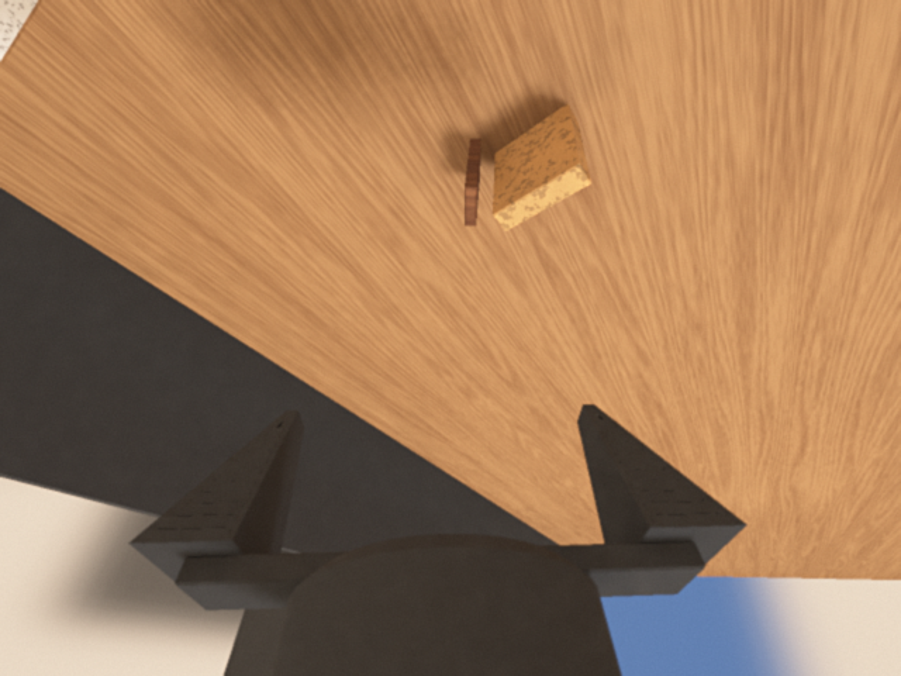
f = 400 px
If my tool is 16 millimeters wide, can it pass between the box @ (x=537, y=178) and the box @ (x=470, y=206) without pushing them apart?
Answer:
no
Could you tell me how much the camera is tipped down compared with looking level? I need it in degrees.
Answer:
~37 degrees
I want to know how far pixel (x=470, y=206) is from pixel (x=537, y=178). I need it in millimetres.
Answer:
~41 millimeters
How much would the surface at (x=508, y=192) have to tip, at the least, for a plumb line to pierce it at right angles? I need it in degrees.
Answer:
~90 degrees
